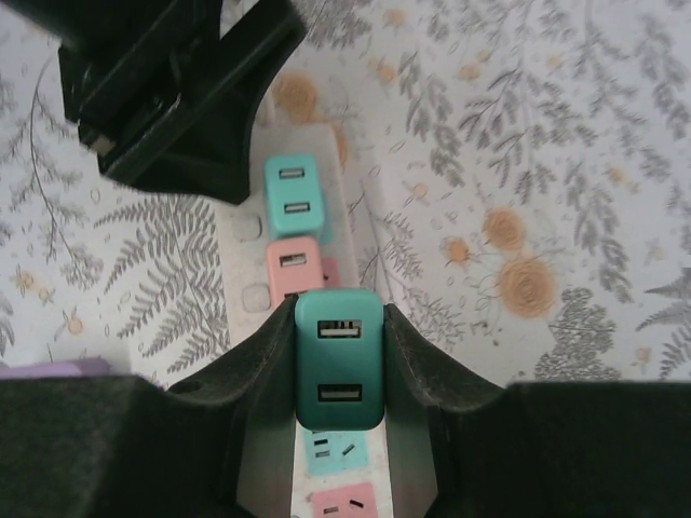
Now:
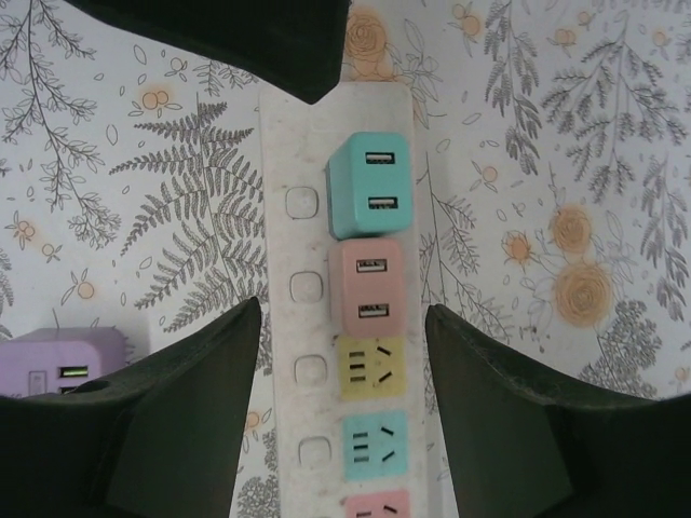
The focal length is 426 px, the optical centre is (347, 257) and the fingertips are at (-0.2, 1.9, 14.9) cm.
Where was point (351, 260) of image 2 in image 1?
[275, 257]
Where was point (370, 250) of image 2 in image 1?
[290, 247]
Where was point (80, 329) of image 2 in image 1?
[71, 361]
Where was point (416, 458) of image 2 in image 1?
[375, 449]
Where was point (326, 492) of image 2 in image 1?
[293, 489]
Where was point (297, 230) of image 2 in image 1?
[245, 250]
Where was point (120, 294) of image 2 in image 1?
[104, 326]
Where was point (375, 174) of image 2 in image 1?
[288, 186]
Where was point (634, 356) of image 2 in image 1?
[590, 341]
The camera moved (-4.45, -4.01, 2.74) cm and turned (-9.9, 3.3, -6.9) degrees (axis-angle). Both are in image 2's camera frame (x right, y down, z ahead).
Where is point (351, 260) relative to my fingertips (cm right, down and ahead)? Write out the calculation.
In image 1: (275, 257)
Lens distortion: small
Corrected for the turn = (275, 257) rotated by (9.9, -3.3, 6.9) degrees = (253, 172)
Disparity in x = 253 - 351 = -98 px
Pixels from centre = 253 - 347 = -94 px
Depth = (focal length * move right - pixels from centre * move ahead) / disparity = (426 * (-4.45) - (-94) * 2.74) / (-98) = (-1895.7 - (-257.56)) / (-98) = -1638.14 / (-98) = 16.7 cm
Right of the camera = (x - centre x) * depth / focal length = (351 - 347) * 16.7 / 426 = 0.2 cm
Down from the camera = (y - centre y) * depth / focal length = (260 - 257) * 16.7 / 426 = 0.1 cm
From the fingertips = (right, down, depth) - fingertips = (0.2, 0.1, 16.7) - (-0.2, 1.9, 14.9) = (0.4, -1.8, 1.8) cm
Between the fingers? no
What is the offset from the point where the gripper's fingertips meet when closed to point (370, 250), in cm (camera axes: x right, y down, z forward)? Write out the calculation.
In image 1: (290, 247)
Lens distortion: small
Corrected for the turn = (290, 247) rotated by (9.9, -3.3, 6.9) degrees = (270, 163)
Disparity in x = 270 - 370 = -100 px
Pixels from centre = 270 - 347 = -77 px
Depth = (focal length * move right - pixels from centre * move ahead) / disparity = (426 * (-4.45) - (-77) * 2.74) / (-100) = (-1895.7 - (-210.98)) / (-100) = -1684.72 / (-100) = 16.8 cm
Right of the camera = (x - centre x) * depth / focal length = (370 - 347) * 16.8 / 426 = 0.9 cm
Down from the camera = (y - centre y) * depth / focal length = (250 - 257) * 16.8 / 426 = -0.3 cm
From the fingertips = (right, down, depth) - fingertips = (0.9, -0.3, 16.8) - (-0.2, 1.9, 14.9) = (1.1, -2.2, 1.9) cm
Between the fingers? no
